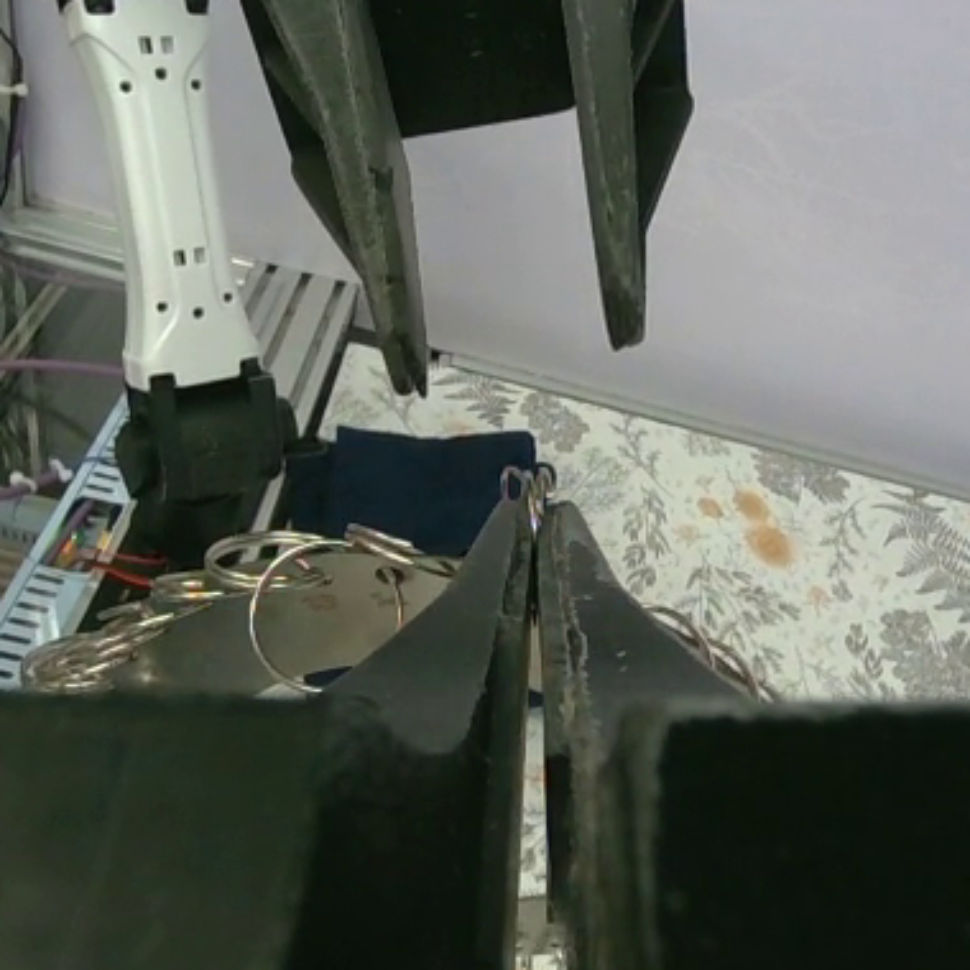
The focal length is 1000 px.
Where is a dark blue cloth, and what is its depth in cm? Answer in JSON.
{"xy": [425, 488], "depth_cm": 67.7}
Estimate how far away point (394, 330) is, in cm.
14.8
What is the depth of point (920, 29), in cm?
70.0
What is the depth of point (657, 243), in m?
0.827
